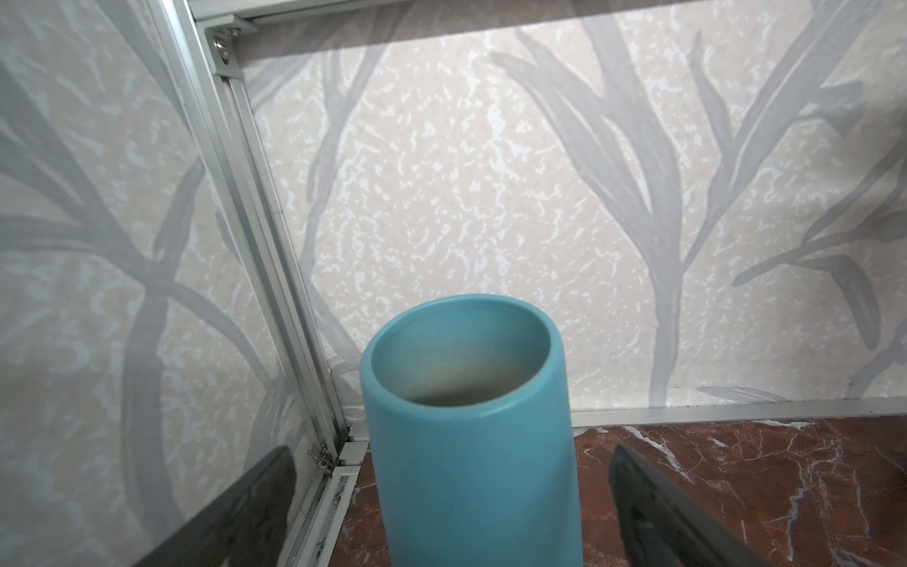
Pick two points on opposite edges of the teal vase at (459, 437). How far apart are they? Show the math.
True size ≈ 6.5 cm
Edge pixels: (371, 448), (571, 425)
Size in the image = √((571 − 371)² + (448 − 425)²) = 201 px
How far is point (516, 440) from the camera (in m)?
0.089
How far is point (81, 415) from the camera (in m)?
0.175
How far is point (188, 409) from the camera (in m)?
0.235
